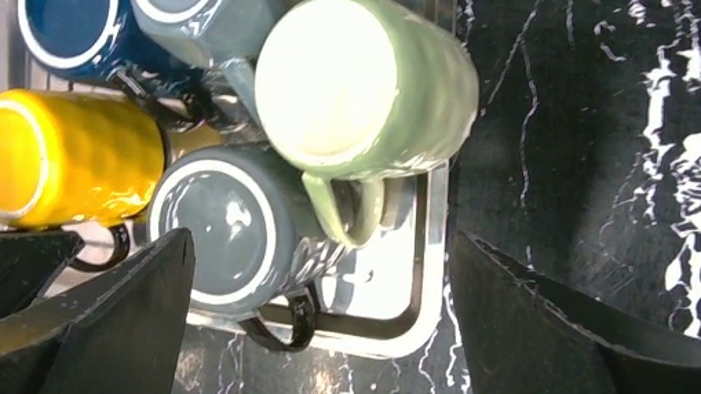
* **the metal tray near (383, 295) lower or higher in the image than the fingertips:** lower
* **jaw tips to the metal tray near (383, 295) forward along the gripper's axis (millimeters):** 71
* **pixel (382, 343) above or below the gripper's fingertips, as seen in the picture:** below
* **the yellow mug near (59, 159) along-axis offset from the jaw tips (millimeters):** 114
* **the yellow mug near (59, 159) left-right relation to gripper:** left
